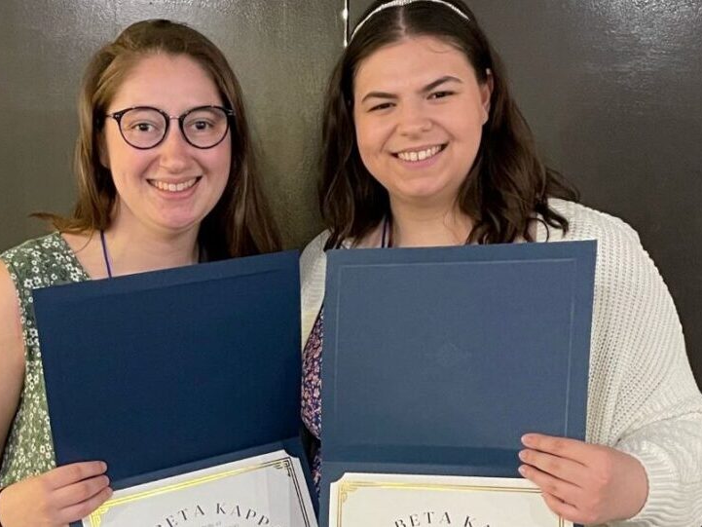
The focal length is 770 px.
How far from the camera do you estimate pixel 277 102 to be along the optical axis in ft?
5.41

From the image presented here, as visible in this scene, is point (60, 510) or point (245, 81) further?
point (245, 81)

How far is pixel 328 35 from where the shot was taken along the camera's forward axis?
162cm

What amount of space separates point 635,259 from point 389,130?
423 millimetres

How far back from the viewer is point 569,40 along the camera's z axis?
1.62 meters

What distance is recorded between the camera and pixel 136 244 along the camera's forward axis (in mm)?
1268

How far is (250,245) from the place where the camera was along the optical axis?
4.53 ft

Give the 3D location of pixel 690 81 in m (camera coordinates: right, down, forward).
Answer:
(0.70, -0.38, 1.64)

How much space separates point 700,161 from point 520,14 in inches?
19.1

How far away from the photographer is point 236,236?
4.47 feet

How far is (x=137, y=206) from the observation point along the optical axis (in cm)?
120

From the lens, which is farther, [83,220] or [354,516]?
[83,220]

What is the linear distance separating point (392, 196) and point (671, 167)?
668mm

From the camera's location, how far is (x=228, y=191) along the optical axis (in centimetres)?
135

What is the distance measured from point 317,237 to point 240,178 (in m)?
0.23

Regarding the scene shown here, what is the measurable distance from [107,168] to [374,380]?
1.96ft

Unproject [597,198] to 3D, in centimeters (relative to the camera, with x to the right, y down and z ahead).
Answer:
(52, -14, 166)

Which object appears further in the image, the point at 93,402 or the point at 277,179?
the point at 277,179

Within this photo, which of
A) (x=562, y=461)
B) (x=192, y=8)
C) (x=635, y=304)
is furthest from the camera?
(x=192, y=8)

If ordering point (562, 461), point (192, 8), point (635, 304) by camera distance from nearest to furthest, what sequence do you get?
point (562, 461) → point (635, 304) → point (192, 8)

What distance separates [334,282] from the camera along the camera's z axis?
984 millimetres

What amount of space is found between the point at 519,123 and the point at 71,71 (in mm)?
931

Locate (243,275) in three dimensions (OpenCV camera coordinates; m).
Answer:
(-0.14, 0.02, 1.00)
